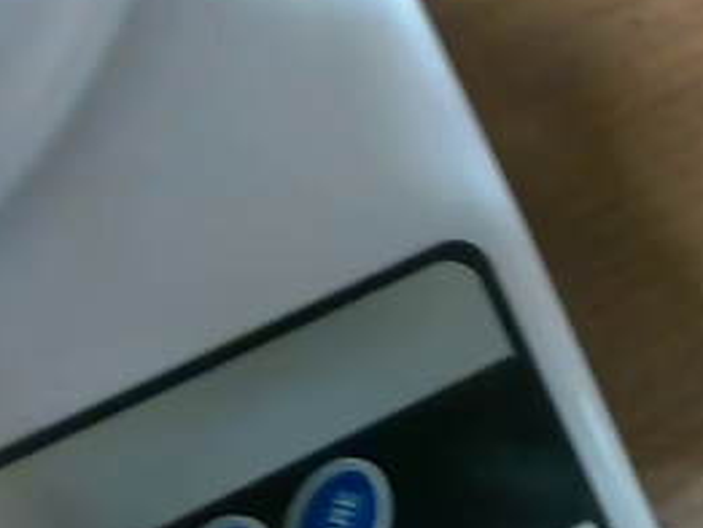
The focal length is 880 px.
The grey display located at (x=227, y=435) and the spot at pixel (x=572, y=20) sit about 0.073 metres from each other.
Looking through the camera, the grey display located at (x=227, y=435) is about 0.101 metres away.
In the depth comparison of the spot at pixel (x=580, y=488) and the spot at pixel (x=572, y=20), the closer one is the spot at pixel (x=580, y=488).
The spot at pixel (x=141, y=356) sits 0.101 metres from the camera.
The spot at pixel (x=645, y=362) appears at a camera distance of 0.121 metres.
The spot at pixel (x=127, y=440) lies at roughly 0.101 metres from the camera.
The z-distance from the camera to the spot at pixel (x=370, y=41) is 0.101 metres.
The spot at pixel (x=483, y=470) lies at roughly 0.102 metres from the camera.
